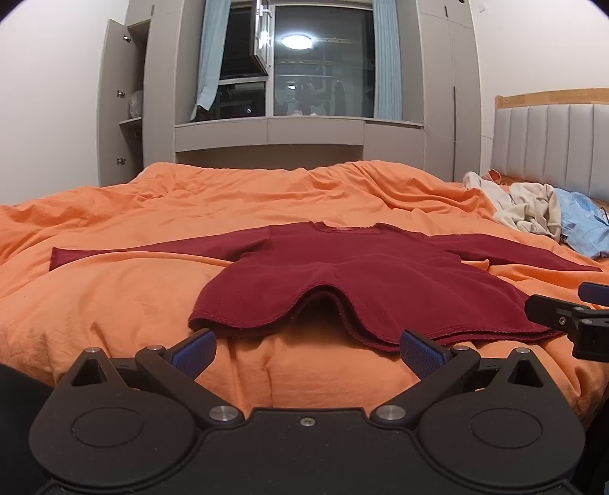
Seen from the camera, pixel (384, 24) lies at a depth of 1.90 m.
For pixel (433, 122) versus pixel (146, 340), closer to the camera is pixel (146, 340).
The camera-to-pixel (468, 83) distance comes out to 1.70 m.
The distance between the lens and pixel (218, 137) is 1.82 m.
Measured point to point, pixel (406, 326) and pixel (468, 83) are 2.45 m apart.
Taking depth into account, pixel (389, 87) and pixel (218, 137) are 1.56 m apart.
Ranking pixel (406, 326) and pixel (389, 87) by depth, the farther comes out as pixel (389, 87).
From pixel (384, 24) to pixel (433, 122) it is 1.19 m.
